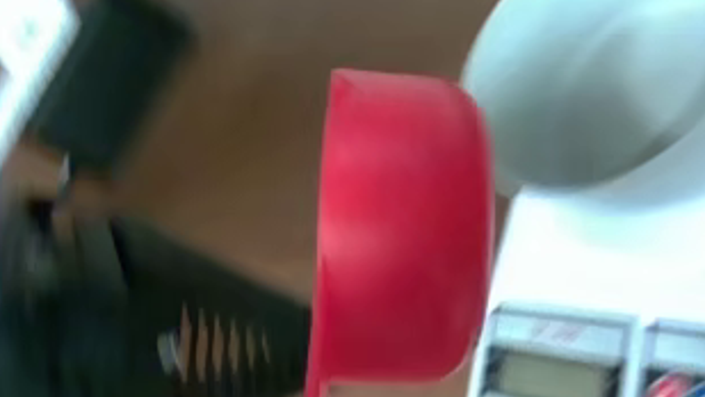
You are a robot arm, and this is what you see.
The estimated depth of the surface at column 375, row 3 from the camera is 565 mm.
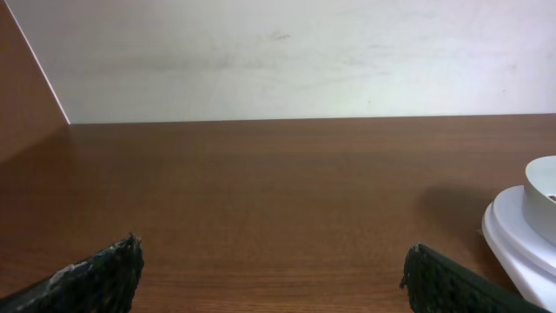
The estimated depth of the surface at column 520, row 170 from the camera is 415 mm.
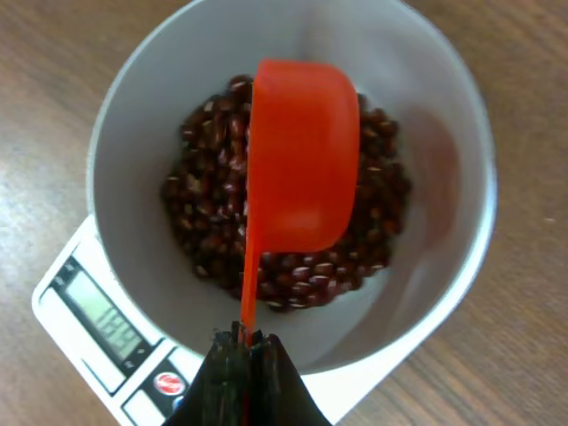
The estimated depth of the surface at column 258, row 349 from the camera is 82 mm.
